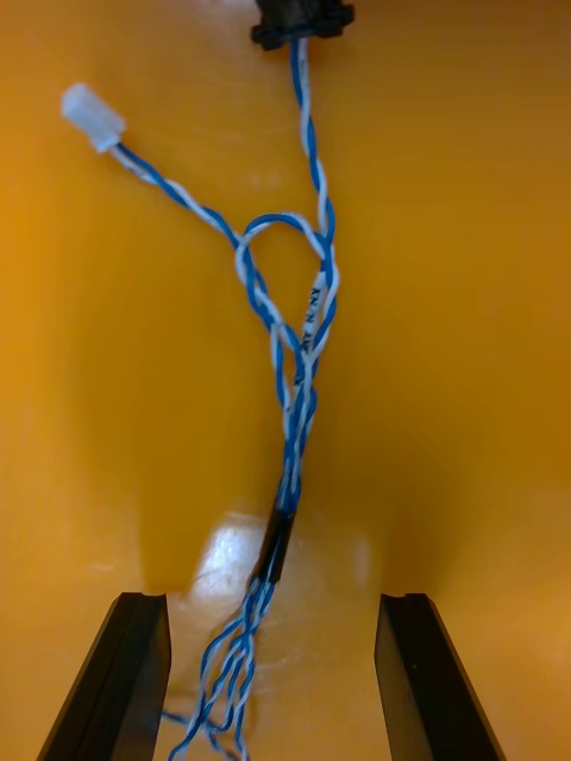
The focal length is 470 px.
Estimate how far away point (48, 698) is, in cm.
12.3
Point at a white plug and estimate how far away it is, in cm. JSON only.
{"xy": [82, 107], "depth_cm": 7.0}
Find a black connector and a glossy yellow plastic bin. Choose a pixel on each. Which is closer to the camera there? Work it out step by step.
Black connector: pixel (278, 21), depth ≈ 6.8 cm
Glossy yellow plastic bin: pixel (137, 402), depth ≈ 9.4 cm
Comparison: 6.8 < 9.4
Answer: black connector
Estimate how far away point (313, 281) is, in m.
0.085
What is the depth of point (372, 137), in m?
0.077
